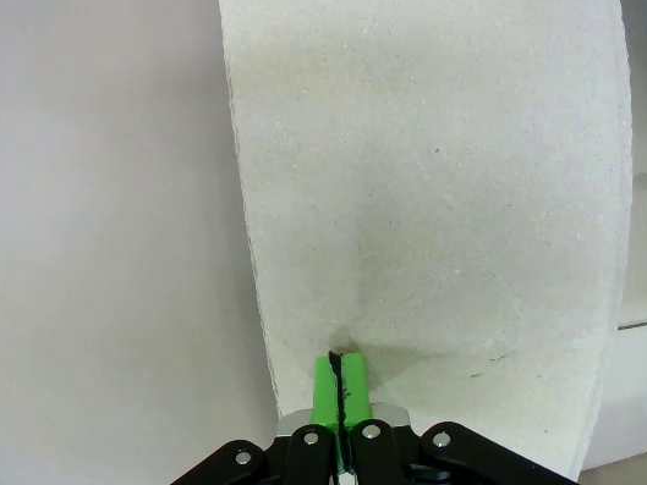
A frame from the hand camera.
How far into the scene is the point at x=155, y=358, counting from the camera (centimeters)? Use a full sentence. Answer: Relative to the camera, the point at x=155, y=358 sits at a depth of 22.5 cm.
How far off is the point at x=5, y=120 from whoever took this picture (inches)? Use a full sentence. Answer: The camera sees the point at x=5, y=120 at a depth of 7.5 in.
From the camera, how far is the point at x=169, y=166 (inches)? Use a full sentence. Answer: The point at x=169, y=166 is at a depth of 8.1 in.
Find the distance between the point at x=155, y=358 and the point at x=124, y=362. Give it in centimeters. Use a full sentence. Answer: Measured point to point, the point at x=155, y=358 and the point at x=124, y=362 are 2.0 cm apart.
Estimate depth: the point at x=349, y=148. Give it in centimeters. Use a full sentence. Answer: The range from the camera to the point at x=349, y=148 is 14.1 cm.
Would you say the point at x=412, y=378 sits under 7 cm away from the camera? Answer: No
